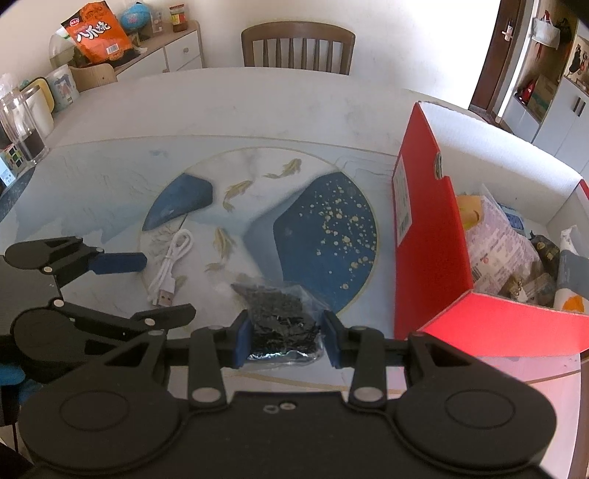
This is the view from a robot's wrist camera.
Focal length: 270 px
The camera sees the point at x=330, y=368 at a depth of 19.3 centimetres.
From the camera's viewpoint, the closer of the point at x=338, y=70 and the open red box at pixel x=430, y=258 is the open red box at pixel x=430, y=258.
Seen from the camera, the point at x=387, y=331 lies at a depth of 20.9 centimetres.
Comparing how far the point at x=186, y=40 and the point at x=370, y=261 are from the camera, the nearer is the point at x=370, y=261.
